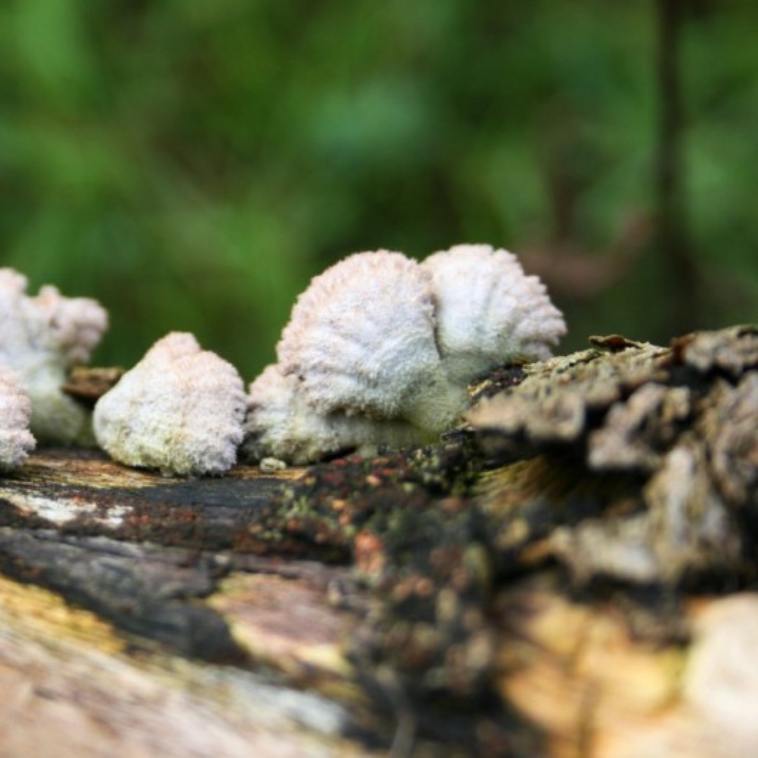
The cream-colored mushroom cap seen at (362, 335) lies at roughly 172 millimeters from the camera.
The distance from the camera to the fuzzy white mushroom cap seen at (17, 339) is 197 millimeters.
The breadth of the cream-colored mushroom cap seen at (362, 335) is about 18 millimeters.
The depth of the cluster of mushrooms seen at (152, 416) is 180 millimeters.
